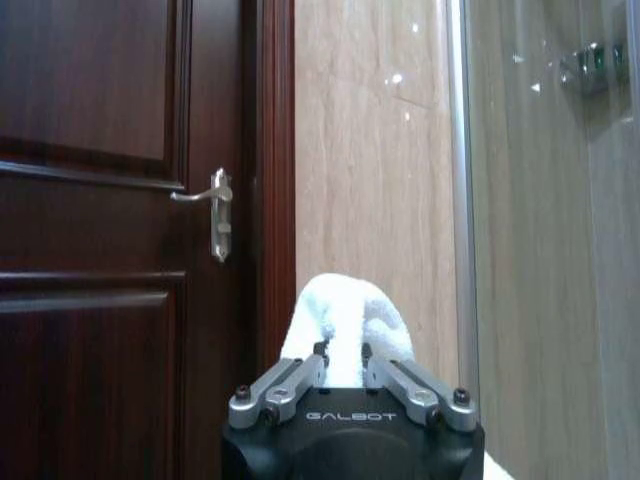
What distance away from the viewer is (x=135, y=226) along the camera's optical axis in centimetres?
62.7

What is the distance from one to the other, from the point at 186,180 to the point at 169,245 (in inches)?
4.18

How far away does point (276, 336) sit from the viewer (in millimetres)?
626

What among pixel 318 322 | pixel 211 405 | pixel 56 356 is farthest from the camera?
pixel 211 405

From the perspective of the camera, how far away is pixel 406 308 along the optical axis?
2.655ft

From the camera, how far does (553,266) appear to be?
3.110 feet

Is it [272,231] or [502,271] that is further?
[502,271]

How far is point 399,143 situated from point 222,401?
24.39 inches

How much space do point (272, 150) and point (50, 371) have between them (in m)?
0.48

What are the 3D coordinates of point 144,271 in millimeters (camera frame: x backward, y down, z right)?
(-630, 41, -347)

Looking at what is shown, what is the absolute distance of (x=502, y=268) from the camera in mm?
937

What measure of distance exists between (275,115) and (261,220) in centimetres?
16.1

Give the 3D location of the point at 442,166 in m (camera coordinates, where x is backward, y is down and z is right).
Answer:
(-0.907, -0.161, 0.331)

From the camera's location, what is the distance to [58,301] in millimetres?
565

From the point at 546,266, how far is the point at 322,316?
97.9 cm

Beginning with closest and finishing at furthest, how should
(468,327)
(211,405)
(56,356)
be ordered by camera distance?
(56,356) < (211,405) < (468,327)

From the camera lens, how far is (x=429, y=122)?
0.89 m

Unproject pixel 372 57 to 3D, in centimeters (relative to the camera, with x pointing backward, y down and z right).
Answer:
(-81.0, -34.7, 12.1)

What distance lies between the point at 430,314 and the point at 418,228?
0.564 ft

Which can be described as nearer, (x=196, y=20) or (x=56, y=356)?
(x=56, y=356)

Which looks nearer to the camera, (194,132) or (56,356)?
(56,356)

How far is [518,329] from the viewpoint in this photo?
3.010 ft

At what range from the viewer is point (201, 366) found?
26.41 inches
